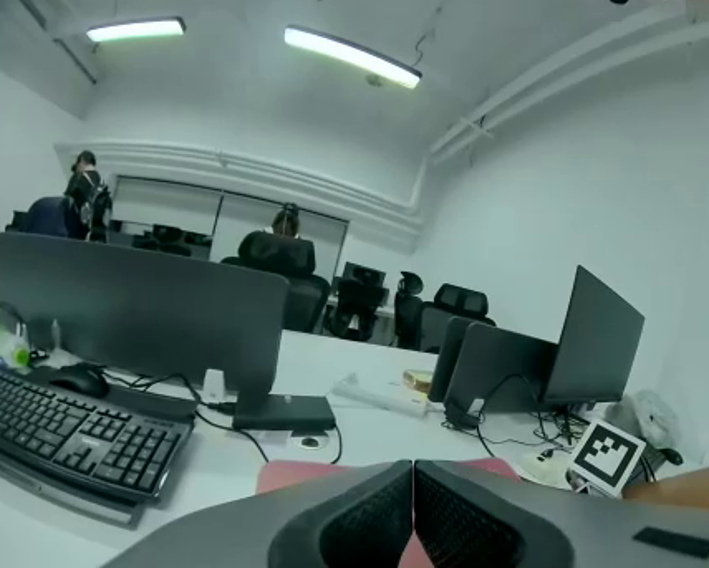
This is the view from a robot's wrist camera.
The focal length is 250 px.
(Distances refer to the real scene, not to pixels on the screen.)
What is the direct line distance between the spot at x=305, y=209 and the spot at x=375, y=507? Reply in plain English.
The spot at x=375, y=507 lies at a distance from the spot at x=305, y=209 of about 12.3 ft.
What's the depth of the spot at x=587, y=164 in this frame? Reply in plain English.
The spot at x=587, y=164 lies at roughly 4.0 ft from the camera.
depth from camera for the spot at x=638, y=262
Reply in plain English.
Seen from the camera, the spot at x=638, y=262 lies at a depth of 2.6 ft.
How far away from the viewer does the spot at x=486, y=111 sit? Reply in plain English.
In camera coordinates, the spot at x=486, y=111 has a depth of 6.5 ft.
Give me the depth of the spot at x=375, y=507. Reply in plain English.
The distance between the lens and the spot at x=375, y=507 is 0.2 ft.
Give an estimate of the distance between the spot at x=486, y=111 and the spot at x=391, y=146. Reply in plain English.
The spot at x=486, y=111 and the spot at x=391, y=146 sit about 4.4 ft from each other.
